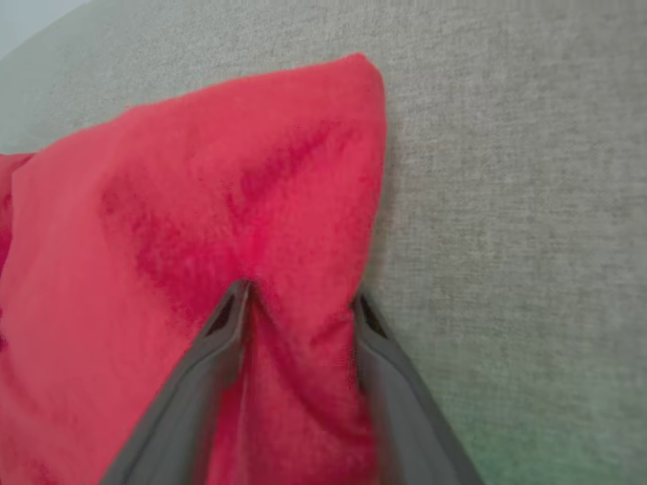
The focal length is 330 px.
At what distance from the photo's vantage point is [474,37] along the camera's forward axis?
0.358 ft

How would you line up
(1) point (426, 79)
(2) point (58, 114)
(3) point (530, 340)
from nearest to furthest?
(3) point (530, 340), (1) point (426, 79), (2) point (58, 114)

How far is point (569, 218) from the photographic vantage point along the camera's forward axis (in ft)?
0.284

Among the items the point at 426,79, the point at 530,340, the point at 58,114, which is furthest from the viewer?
the point at 58,114

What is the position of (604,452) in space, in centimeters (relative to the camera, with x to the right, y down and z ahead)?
(6.3, 4.7, 7.5)

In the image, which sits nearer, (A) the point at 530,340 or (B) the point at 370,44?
(A) the point at 530,340

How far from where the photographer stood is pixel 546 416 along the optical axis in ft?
0.261

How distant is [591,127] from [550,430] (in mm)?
77

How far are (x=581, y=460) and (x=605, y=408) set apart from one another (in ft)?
0.042

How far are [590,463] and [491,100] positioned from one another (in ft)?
0.314

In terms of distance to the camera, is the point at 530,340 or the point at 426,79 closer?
the point at 530,340

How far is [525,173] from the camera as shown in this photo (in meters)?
0.093

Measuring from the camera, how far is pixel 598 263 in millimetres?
82

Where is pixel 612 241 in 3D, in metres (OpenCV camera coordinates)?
(0.070, 0.000, 0.083)

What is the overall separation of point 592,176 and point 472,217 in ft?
0.098

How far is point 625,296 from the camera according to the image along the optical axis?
79mm

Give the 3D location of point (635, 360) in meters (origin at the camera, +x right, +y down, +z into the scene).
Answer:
(0.070, 0.027, 0.076)

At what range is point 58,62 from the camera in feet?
0.773

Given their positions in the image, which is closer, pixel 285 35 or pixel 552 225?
pixel 552 225

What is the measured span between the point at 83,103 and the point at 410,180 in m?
0.213

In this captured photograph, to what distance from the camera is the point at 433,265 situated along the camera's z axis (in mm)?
95

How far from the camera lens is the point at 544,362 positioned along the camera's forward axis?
8.2cm
